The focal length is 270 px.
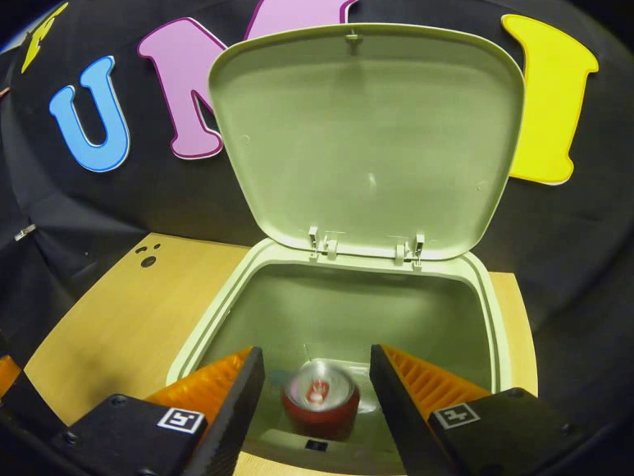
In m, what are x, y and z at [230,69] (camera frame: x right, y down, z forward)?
(-0.053, -0.118, 0.126)

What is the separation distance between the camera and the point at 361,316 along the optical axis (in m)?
0.32

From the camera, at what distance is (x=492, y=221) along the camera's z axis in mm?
394

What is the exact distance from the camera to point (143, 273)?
0.66 metres

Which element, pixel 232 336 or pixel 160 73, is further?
pixel 160 73

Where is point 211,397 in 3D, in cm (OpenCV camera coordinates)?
(-4.4, 7.6, 8.6)

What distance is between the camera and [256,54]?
11.6 centimetres

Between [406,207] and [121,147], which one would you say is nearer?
[406,207]

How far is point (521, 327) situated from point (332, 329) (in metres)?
0.40

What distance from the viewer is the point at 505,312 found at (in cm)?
43.1

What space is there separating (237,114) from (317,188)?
0.09m

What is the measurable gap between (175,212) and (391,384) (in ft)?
2.23

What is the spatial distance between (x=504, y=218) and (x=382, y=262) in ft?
1.02

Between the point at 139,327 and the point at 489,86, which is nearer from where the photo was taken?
the point at 489,86

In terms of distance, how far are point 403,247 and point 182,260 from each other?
673 millimetres

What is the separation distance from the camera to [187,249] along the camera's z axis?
747 mm

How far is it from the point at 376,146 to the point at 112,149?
1.948 ft

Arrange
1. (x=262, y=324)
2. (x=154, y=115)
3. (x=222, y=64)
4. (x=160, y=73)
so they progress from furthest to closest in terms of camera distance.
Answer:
(x=154, y=115)
(x=160, y=73)
(x=262, y=324)
(x=222, y=64)

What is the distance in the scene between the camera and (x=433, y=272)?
8.53 inches

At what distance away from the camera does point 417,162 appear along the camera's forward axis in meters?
0.16

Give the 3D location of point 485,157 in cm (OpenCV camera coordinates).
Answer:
(10.6, -5.8, 13.6)

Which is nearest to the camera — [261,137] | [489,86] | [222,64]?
[489,86]

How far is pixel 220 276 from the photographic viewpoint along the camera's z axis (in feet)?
2.08
